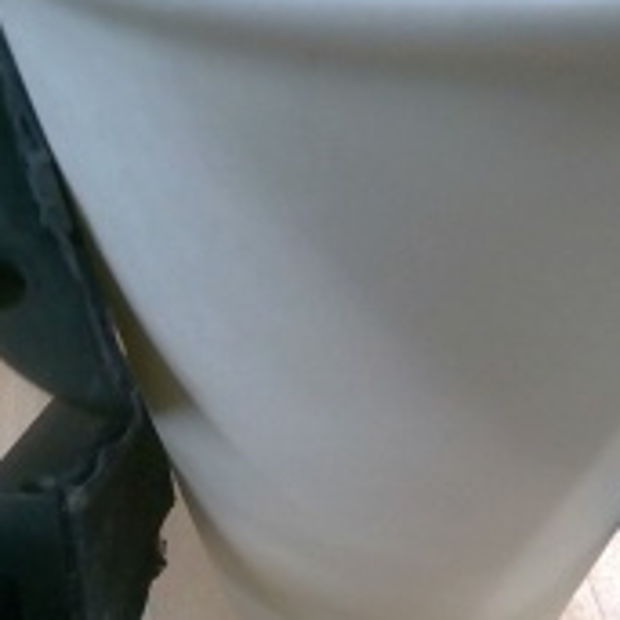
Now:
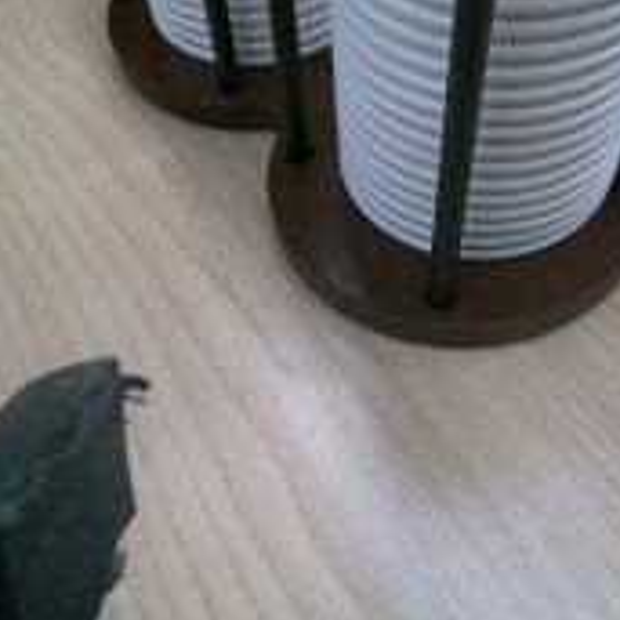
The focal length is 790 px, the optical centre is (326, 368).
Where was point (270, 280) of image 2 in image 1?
out of view
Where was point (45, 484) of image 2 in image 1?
on the gripper
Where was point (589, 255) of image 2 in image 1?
out of view
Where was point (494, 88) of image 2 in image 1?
out of view
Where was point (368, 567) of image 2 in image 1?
out of view
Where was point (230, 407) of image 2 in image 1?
out of view
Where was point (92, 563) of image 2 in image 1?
on the gripper
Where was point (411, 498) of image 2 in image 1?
out of view
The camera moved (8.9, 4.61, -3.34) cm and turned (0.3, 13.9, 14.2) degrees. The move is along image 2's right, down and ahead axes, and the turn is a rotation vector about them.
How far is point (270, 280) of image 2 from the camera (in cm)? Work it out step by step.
Match in image 1: out of view, so can't triangulate
Depth ≈ 21.9 cm
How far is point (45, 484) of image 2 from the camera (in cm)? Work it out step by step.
Match in image 1: it moves with the camera, so can't triangulate
Depth ≈ 7.3 cm
